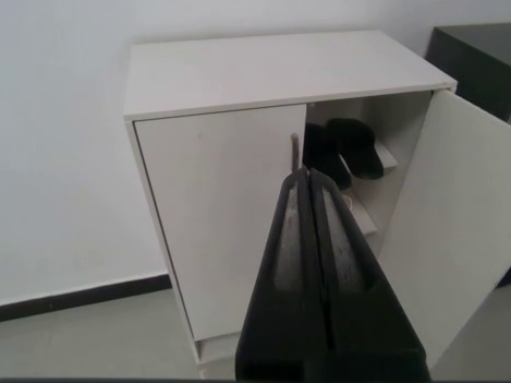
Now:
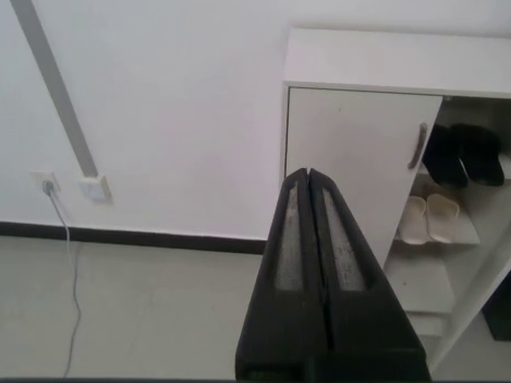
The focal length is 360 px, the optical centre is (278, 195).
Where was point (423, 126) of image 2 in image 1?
[293, 136]
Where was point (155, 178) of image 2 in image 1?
[12, 239]
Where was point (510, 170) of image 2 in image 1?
[387, 159]
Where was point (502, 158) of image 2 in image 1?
[379, 148]
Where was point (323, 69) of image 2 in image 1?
[170, 92]
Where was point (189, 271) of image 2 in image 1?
[85, 331]
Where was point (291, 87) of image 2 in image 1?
[135, 121]
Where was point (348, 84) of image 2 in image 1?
[201, 107]
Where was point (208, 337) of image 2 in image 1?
out of view
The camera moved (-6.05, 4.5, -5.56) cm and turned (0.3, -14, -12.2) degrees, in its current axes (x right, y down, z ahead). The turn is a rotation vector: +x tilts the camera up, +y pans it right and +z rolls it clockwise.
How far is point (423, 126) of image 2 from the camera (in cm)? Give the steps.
In image 1: (293, 136)
Lens distortion: small
With the camera's turn undone = (293, 136) rotated by (-0.3, 14, 12.2) degrees = (396, 150)
Parallax in x = 396 - 423 = -27 px
Pixels from centre = 396 - 278 = 118 px
Depth = (focal length × move right - pixels from centre × move ahead) / parallax = (360 × (-6.05) - 118 × (-5.56)) / (-27) = (-2178 - (-656.08)) / (-27) = -1521.92 / (-27) = 56.4 cm
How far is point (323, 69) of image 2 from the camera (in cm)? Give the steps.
In image 1: (170, 92)
Lens distortion: small
With the camera's turn undone = (170, 92) rotated by (-0.3, 14, 12.2) degrees = (283, 87)
Parallax in x = 283 - 323 = -40 px
Pixels from centre = 283 - 278 = 5 px
Depth = (focal length × move right - pixels from centre × move ahead) / parallax = (360 × (-6.05) - 5 × (-5.56)) / (-40) = (-2178 - (-27.8)) / (-40) = -2150.2 / (-40) = 53.8 cm
